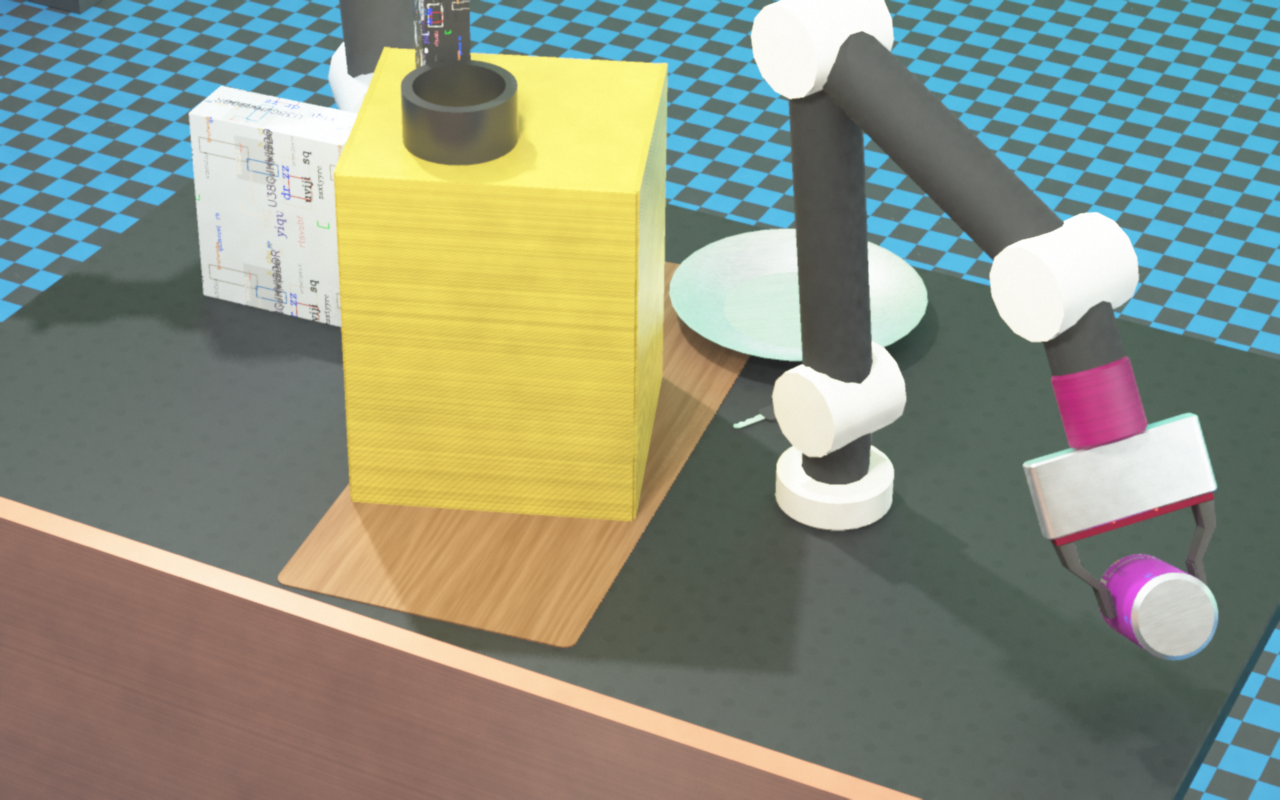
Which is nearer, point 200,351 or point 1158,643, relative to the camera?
point 1158,643

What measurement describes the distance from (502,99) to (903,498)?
1.649 feet

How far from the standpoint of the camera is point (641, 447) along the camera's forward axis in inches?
99.15

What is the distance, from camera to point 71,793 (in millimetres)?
2181

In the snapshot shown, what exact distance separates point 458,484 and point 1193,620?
651 mm

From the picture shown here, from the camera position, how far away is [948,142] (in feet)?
7.40

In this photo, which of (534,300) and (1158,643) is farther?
(534,300)

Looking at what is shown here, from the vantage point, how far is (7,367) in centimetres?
270.2

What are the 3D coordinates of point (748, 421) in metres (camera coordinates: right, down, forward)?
(0.097, 0.019, 2.634)

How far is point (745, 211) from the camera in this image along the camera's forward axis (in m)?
4.68

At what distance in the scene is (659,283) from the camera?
8.511ft

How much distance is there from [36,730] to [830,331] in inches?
28.29

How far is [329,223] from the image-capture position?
2709 millimetres

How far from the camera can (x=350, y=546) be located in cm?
246.8

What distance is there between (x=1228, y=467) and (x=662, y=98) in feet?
1.96

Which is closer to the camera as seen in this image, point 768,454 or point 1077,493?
point 1077,493

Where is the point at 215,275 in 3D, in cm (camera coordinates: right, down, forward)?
(-40.3, -11.8, 279.5)
